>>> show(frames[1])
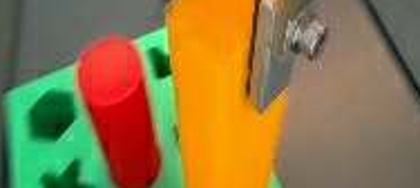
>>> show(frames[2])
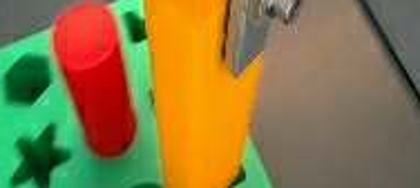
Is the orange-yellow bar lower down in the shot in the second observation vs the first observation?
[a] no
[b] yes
[a] no
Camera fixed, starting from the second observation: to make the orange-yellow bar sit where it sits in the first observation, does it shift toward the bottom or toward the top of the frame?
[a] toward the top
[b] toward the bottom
[b] toward the bottom
